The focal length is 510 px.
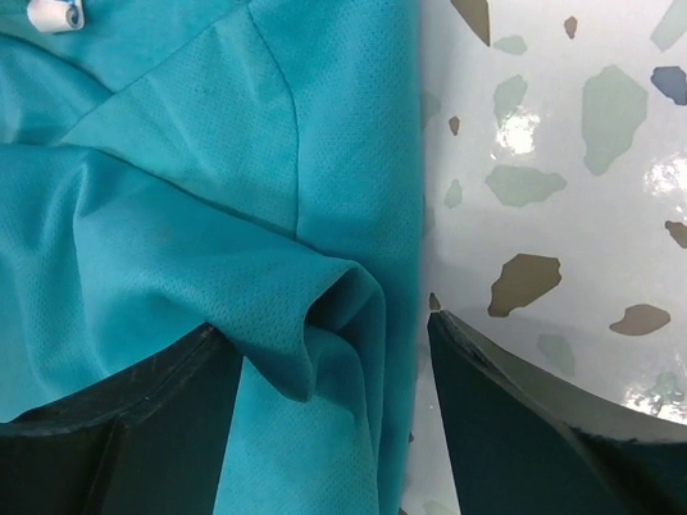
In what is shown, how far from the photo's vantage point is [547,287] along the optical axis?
0.480 ft

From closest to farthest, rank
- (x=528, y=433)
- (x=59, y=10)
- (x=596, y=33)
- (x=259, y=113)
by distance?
(x=528, y=433), (x=596, y=33), (x=259, y=113), (x=59, y=10)

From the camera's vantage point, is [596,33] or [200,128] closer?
[596,33]

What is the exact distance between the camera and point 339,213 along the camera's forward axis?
0.493ft

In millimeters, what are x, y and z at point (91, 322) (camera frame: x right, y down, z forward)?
(-85, 22, 167)

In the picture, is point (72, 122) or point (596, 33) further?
point (72, 122)

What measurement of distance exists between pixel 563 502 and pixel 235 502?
0.14 metres

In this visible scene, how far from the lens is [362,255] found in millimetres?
150

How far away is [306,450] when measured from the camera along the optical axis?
155 millimetres

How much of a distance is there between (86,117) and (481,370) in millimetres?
167

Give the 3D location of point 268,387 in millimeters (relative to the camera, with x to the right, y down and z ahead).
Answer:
(-24, 41, 159)

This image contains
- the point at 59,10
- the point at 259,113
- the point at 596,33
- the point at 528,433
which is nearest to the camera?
the point at 528,433

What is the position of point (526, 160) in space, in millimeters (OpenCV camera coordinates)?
(51, -27, 142)

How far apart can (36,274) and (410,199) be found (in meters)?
0.13

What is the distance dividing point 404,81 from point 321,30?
28 millimetres

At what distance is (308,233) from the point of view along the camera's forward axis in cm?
15.7

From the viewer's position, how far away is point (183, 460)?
93 millimetres

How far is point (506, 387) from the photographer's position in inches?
3.45

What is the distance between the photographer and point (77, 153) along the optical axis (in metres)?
0.18

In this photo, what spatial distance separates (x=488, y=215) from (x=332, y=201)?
4.6cm

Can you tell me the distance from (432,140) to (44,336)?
15.3 cm

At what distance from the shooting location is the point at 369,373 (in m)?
0.15
